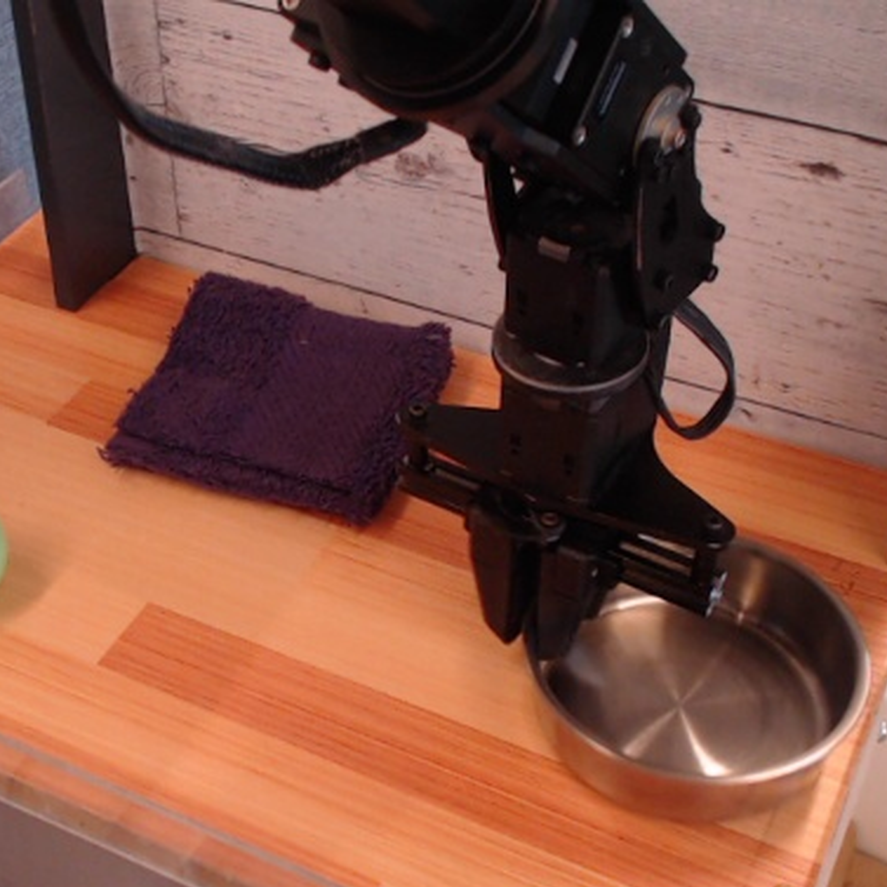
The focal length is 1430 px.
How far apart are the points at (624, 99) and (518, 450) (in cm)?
11.5
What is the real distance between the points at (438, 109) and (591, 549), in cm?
17.1
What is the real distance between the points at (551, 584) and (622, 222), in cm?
11.1
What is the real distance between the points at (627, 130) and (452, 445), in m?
0.126
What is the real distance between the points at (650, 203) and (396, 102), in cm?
8.3
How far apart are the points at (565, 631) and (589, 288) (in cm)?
11.9
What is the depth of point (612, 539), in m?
0.398
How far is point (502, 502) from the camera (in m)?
0.411
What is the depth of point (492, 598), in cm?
43.1
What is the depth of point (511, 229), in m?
0.343
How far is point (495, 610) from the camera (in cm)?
43.5
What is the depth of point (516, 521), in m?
0.411
